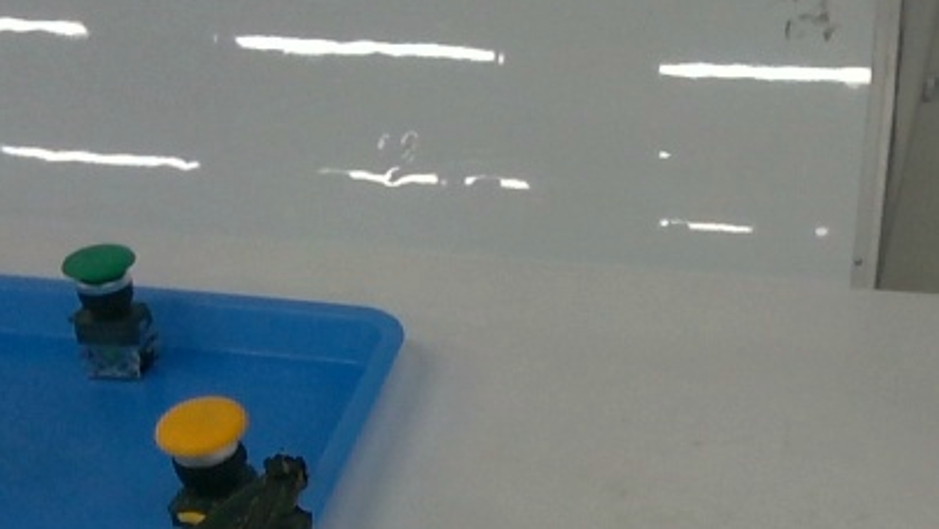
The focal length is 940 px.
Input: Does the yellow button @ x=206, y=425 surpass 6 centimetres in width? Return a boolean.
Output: False
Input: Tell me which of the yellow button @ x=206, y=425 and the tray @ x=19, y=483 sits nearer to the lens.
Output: The yellow button.
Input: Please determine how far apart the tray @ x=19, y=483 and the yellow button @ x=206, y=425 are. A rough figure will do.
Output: Approx. 14 centimetres.
